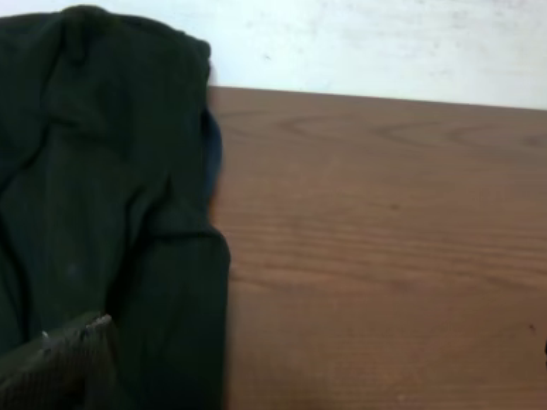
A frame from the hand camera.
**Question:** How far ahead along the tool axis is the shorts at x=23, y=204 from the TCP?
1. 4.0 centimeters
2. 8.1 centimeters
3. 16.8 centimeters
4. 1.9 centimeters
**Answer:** 3

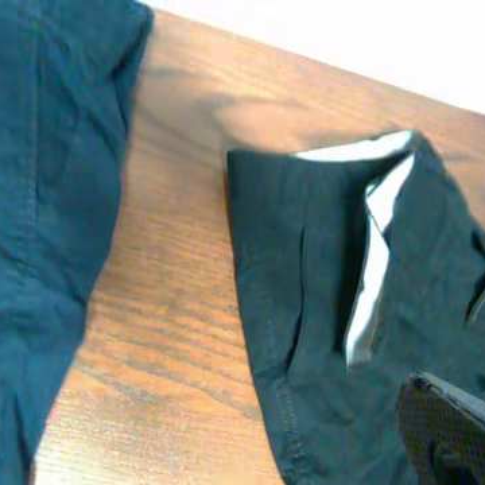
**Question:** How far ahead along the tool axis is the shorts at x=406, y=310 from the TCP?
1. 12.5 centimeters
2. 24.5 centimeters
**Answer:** 2

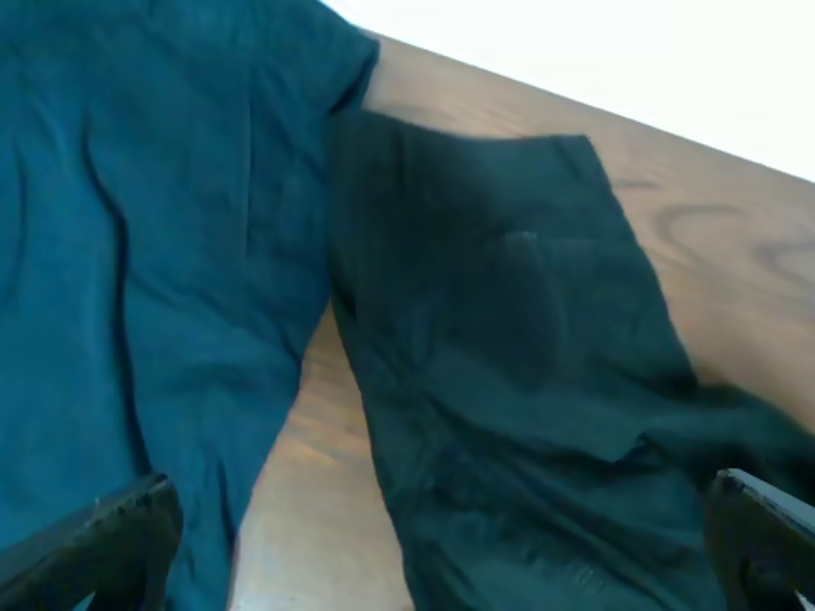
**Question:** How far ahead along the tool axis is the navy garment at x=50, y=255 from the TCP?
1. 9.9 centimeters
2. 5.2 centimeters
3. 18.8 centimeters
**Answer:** 3

